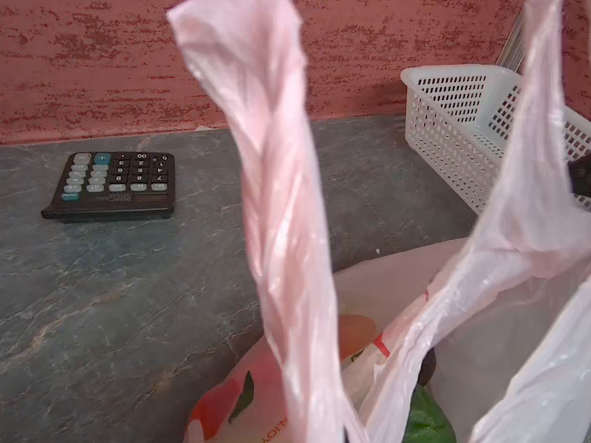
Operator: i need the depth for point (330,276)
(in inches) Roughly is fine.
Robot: 3 inches.
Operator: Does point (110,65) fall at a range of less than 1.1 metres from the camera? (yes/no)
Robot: Yes.
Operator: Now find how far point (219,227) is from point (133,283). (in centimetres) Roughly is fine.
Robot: 11 centimetres.
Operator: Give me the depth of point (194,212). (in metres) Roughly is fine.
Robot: 0.48 metres.
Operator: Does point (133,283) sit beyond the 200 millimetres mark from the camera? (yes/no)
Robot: Yes.
